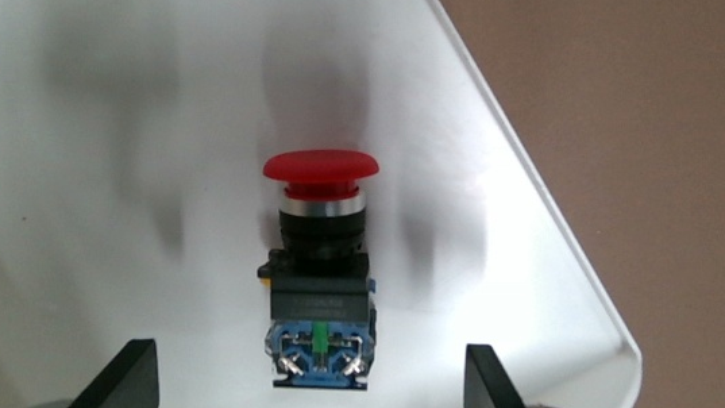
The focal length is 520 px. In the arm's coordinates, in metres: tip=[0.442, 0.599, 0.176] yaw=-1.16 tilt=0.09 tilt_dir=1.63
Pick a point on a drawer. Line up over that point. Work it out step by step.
Drawer: at (77, 110)
Spot straight below the gripper: (320, 341)
Error right in the image ≈ -0.098 m
Error up in the image ≈ 0.080 m
Image right, in the arm's axes = (cos(yaw), sin(yaw)) = (cos(-1.16), sin(-1.16)) = (0.399, -0.917)
Image up, in the arm's axes = (-sin(yaw), cos(yaw)) = (0.917, 0.399)
Move = error right × image right + error up × image up = -0.098 × (0.399, -0.917) + 0.080 × (0.917, 0.399) = (0.034, 0.122) m
Target = tip + move = (0.442, 0.599) + (0.034, 0.122) = (0.476, 0.721) m
Length of the move = √(0.034² + 0.122²) = 0.127 m
Already lined up (within 0.02 m)? 0.127 ≥ 0.02, so no
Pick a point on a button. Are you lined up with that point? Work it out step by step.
Button: at (320, 272)
Spot straight below the gripper: (320, 341)
Error right in the image ≈ 0.001 m
Error up in the image ≈ 0.024 m
Image right, in the arm's axes = (cos(yaw), sin(yaw)) = (cos(-1.16), sin(-1.16)) = (0.399, -0.917)
Image up, in the arm's axes = (-sin(yaw), cos(yaw)) = (0.917, 0.399)
Move = error right × image right + error up × image up = 0.001 × (0.399, -0.917) + 0.024 × (0.917, 0.399) = (0.022, 0.009) m
Target = tip + move = (0.442, 0.599) + (0.022, 0.009) = (0.464, 0.608) m
Length of the move = √(0.022² + 0.009²) = 0.024 m
Lined up (within 0.02 m)? 0.024 ≥ 0.02, so no
